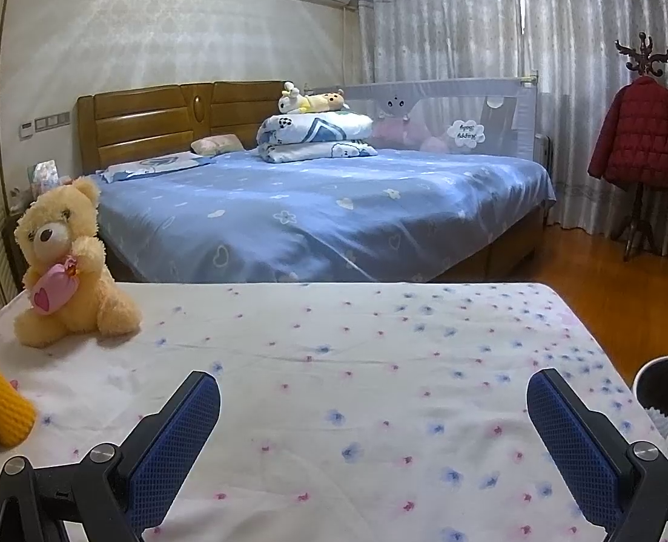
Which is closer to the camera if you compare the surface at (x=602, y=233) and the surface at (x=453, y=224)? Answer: surface at (x=453, y=224)
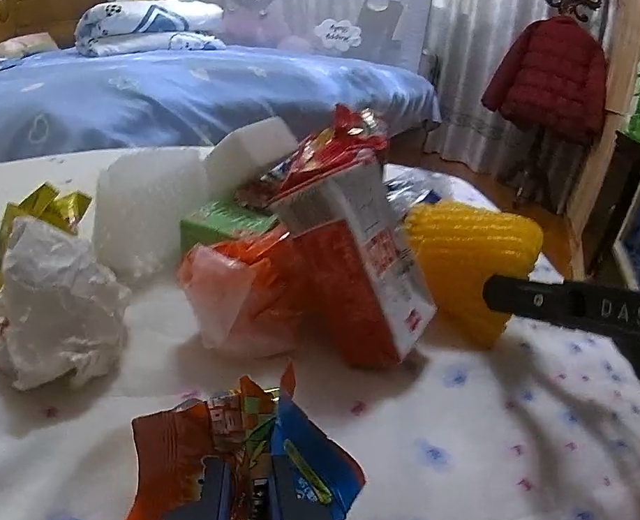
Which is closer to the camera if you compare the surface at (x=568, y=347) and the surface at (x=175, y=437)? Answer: surface at (x=175, y=437)
